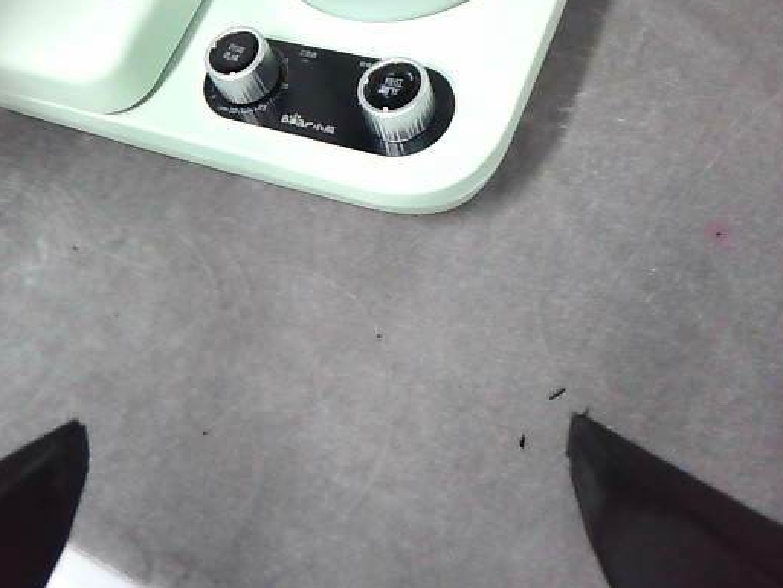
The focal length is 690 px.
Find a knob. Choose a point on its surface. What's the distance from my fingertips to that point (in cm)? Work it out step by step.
Where the fingertips would meet: at (330, 440), depth ~ 12.3 cm
Knob: at (396, 95), depth ~ 30.7 cm
Ahead = object depth - fingertip depth = 30.7 - 12.3 = 18.4 cm
Right of the fingertips ~ 3.1 cm
Down from the fingertips ~ -11.0 cm
Straight-line distance = sqrt(ahead**2 + right**2 + down**2) = sqrt(18.4**2 + 3.1**2 + (-11.0)**2) = 21.7 cm
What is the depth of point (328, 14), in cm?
36.0
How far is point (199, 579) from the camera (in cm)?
32.2
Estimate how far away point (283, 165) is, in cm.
33.5
